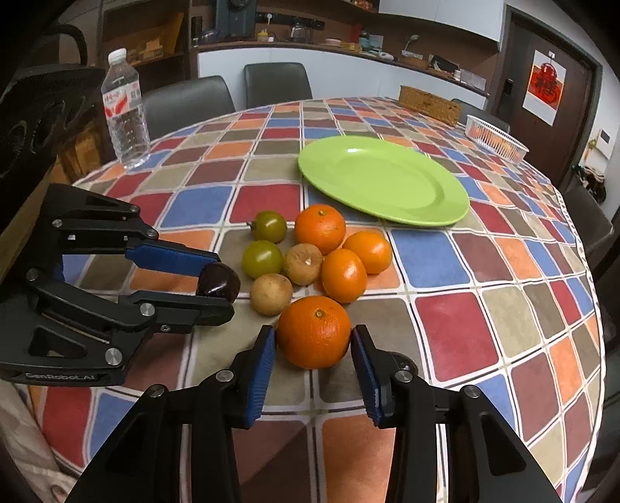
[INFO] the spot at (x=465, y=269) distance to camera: 19 cm
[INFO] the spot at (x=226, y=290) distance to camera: 12 cm
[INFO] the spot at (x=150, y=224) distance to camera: 21 cm
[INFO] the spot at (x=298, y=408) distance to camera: 12 cm
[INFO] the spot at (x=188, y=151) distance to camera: 33 cm
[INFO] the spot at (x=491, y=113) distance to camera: 127 cm
